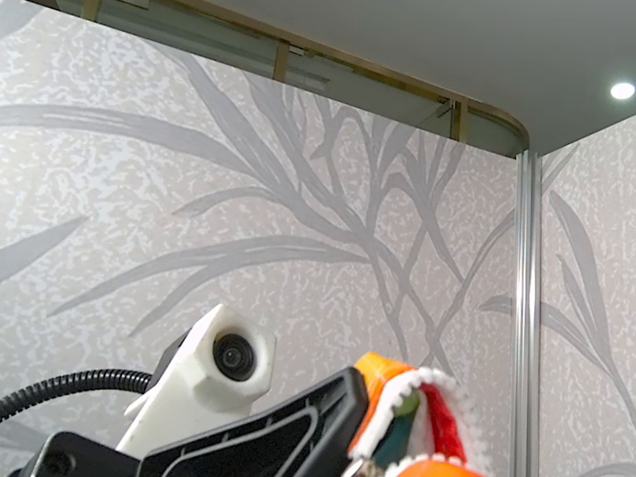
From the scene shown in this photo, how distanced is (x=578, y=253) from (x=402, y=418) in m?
0.742

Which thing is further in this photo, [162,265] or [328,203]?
[328,203]

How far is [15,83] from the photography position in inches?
27.13

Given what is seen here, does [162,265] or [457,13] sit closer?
[162,265]

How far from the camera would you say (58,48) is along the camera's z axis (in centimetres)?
70.7

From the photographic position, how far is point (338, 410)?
5.51 inches

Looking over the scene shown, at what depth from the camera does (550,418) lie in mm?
777

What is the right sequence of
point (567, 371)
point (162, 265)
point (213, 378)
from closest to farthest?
point (213, 378) → point (162, 265) → point (567, 371)

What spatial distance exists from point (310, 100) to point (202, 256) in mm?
255

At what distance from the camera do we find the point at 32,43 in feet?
2.298

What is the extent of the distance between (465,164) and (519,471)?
46.2 centimetres

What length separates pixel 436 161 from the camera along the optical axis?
84.9 centimetres

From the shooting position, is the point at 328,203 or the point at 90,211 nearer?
the point at 90,211

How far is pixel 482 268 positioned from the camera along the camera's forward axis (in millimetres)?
846

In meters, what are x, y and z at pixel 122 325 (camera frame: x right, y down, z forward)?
(-0.211, 0.090, 0.684)

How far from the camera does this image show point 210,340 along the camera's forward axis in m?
0.236

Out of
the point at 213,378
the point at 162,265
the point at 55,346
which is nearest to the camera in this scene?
the point at 213,378

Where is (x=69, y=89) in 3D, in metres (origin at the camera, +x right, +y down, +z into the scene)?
(-0.279, -0.166, 0.704)

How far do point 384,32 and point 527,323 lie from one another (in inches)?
75.41

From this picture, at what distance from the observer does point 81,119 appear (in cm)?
70.3

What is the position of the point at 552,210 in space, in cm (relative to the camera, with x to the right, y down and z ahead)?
(39.2, -4.3, 83.4)

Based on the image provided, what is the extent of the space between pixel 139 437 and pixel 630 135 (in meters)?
0.731

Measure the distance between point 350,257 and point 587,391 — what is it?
38.6cm
